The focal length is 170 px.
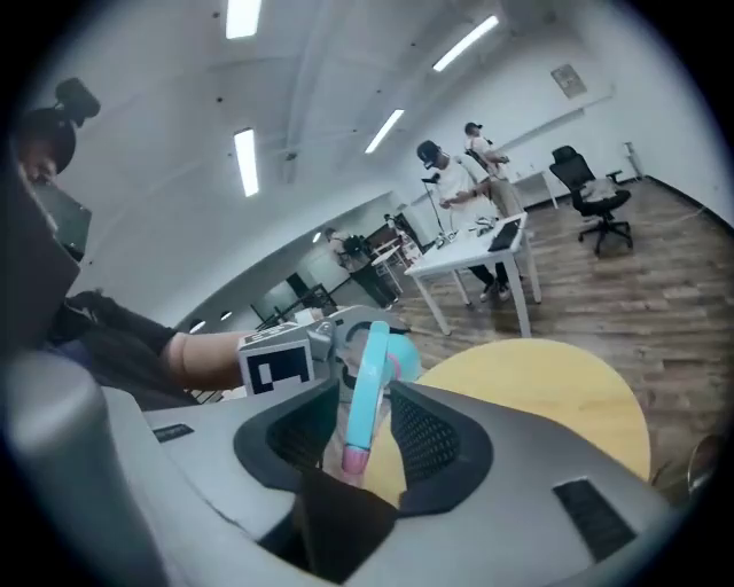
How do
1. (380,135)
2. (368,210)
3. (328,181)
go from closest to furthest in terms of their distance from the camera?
(380,135)
(328,181)
(368,210)

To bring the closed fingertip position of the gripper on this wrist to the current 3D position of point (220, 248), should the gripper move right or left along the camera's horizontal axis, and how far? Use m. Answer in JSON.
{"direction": "left", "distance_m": 3.313}

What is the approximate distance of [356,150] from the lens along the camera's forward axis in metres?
4.135

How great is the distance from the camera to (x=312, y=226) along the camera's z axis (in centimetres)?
427.9

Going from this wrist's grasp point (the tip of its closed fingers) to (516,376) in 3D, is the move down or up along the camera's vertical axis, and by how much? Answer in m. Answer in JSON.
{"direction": "down", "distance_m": 0.165}

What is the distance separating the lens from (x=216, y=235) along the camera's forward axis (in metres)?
3.176

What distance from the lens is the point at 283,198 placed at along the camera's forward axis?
388.3 cm

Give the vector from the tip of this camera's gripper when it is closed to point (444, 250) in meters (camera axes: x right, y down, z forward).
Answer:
(0.717, -0.443, 1.326)

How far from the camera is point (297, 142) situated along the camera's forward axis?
267.9 centimetres

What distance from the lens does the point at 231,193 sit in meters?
3.030

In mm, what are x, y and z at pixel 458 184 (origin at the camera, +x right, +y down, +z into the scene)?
(873, -1029, 1337)

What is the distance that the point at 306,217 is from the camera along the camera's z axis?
4.194 m

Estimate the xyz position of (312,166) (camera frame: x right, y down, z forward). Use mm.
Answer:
(-1375, -3388, 3885)

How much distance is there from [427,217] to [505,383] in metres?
6.102

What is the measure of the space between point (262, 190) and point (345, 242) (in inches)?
113.73

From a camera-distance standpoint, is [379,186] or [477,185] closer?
[477,185]

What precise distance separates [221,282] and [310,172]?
11.921 ft

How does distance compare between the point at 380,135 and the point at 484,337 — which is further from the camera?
the point at 380,135

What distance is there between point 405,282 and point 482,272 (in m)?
2.462

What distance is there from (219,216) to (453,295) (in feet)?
16.737

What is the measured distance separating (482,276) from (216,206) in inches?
209.68

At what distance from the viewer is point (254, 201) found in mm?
3517

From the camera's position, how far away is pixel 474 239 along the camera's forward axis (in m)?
1.218

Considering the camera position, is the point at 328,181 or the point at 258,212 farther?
the point at 328,181

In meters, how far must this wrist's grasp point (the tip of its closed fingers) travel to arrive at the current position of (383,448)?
0.468

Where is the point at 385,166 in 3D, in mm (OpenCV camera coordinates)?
(738, -4374, 5125)

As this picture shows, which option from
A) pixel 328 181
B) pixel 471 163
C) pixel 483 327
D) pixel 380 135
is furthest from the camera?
pixel 328 181
